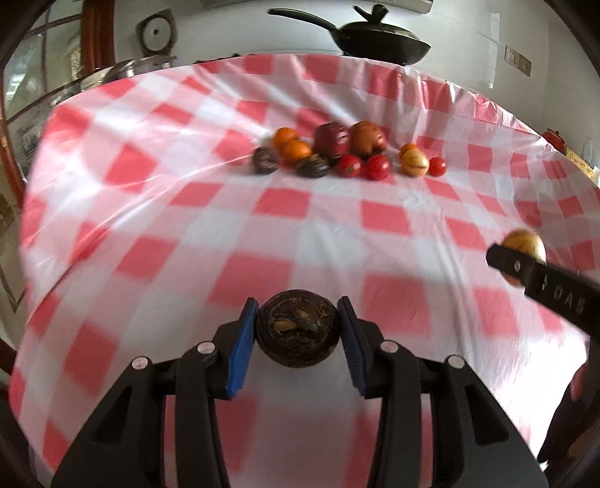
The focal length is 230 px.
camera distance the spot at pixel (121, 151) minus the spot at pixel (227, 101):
-13.8 cm.
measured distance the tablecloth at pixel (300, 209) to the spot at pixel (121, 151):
23.0 cm.
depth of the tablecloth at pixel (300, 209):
24.6 cm.
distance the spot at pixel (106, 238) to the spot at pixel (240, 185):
18.6 cm.
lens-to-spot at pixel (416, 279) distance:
18.1 cm.
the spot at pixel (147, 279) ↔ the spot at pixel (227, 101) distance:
32.9 cm.
